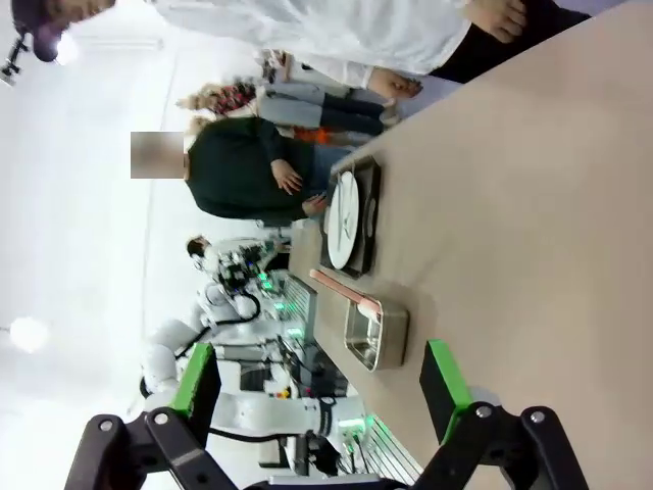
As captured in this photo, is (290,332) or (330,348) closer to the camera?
(330,348)

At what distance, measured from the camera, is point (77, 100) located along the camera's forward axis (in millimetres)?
3371

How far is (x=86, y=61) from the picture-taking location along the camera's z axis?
11.115 feet

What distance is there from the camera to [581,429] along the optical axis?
0.26 metres

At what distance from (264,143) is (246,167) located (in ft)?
0.44

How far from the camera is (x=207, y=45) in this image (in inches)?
151.78

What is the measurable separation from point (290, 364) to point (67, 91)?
4027 mm

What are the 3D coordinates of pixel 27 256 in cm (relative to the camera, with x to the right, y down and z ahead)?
(-342.9, 3.8, 321.6)

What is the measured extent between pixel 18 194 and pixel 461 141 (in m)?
4.65

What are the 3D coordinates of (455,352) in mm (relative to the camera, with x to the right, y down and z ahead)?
(178, 138, 482)

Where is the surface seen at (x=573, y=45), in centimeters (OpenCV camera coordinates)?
(26.7, -22.5, 29.0)

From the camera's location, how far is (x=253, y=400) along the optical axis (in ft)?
3.36

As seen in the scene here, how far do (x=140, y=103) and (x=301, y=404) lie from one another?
12.953 ft

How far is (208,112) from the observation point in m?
3.50

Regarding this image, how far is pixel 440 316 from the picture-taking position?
53.1 cm

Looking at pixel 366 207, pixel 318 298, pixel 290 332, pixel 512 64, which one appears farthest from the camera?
pixel 290 332

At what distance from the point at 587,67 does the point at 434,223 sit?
344 millimetres

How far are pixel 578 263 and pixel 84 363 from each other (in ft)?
14.76

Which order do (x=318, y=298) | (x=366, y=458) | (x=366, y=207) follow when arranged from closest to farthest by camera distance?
(x=366, y=207) → (x=366, y=458) → (x=318, y=298)

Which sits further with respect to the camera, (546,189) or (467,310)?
(467,310)

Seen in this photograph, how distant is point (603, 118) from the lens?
0.27 meters

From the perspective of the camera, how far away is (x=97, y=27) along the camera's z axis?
10.350 ft

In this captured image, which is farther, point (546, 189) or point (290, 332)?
point (290, 332)
